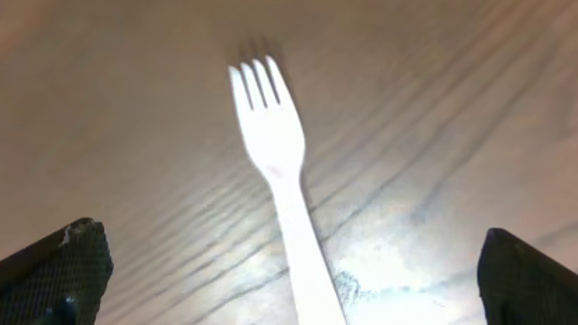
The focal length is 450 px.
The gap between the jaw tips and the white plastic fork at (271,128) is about 105 mm.
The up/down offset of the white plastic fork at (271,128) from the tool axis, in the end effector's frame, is 24 mm down.
